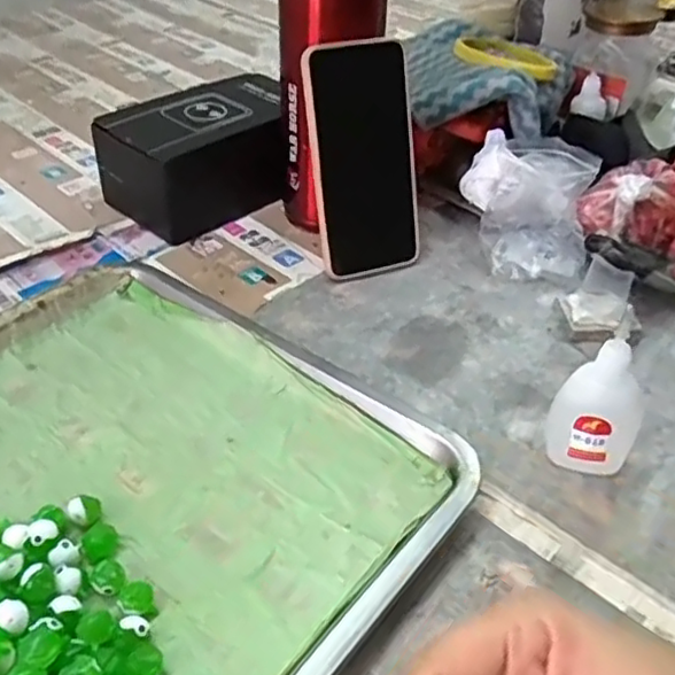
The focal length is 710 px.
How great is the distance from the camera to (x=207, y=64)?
879mm

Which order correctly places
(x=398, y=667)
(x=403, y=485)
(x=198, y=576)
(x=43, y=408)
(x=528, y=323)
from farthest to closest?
(x=528, y=323), (x=43, y=408), (x=403, y=485), (x=198, y=576), (x=398, y=667)

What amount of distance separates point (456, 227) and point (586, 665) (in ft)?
1.43

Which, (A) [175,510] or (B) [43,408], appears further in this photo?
(B) [43,408]

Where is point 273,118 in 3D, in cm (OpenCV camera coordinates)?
(-5.1, -17.6, 56.7)

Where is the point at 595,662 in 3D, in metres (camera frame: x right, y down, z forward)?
(0.071, 0.090, 0.194)

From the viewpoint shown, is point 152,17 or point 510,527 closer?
point 510,527

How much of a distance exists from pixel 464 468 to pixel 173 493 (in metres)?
0.15

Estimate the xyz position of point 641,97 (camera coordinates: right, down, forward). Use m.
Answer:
(0.296, -0.235, 0.688)

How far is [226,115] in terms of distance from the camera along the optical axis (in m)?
0.58

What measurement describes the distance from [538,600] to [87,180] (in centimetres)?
55.6

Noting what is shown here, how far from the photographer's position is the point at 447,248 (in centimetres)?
56.6

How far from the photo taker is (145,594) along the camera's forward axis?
319mm

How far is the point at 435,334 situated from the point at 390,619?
21.5 centimetres

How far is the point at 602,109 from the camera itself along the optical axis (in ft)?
2.13

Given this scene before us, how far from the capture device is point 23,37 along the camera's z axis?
909 mm

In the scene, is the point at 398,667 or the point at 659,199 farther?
the point at 659,199

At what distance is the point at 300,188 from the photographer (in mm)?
564

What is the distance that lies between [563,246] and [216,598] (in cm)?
36.4

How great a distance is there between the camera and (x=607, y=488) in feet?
1.27

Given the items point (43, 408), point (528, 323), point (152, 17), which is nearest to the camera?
point (43, 408)

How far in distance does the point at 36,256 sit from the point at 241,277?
0.523 feet

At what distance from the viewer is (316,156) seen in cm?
49.9
